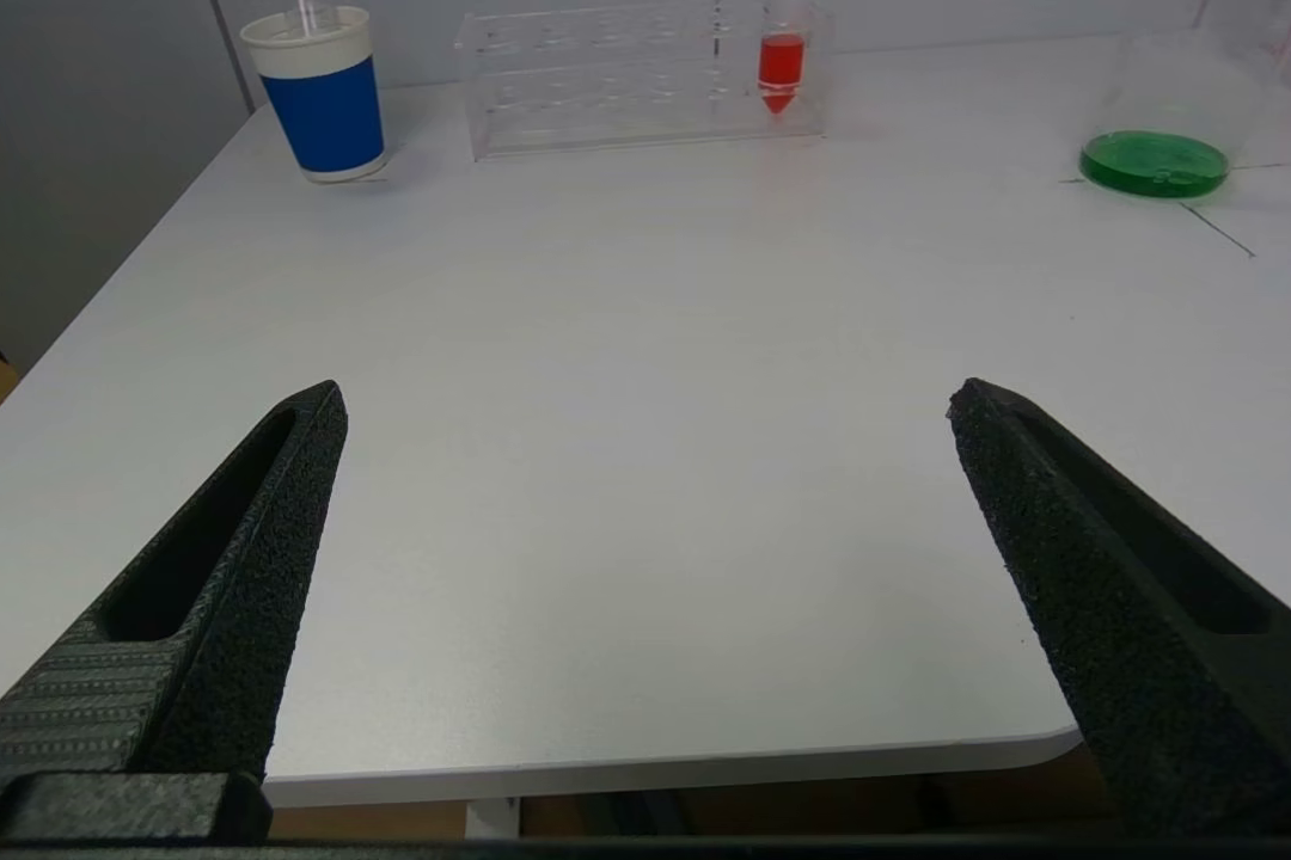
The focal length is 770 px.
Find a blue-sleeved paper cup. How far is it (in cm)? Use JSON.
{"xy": [322, 91], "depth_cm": 47.6}
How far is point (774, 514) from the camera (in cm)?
27.5
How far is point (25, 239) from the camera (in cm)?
84.3
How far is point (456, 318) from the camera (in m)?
0.384
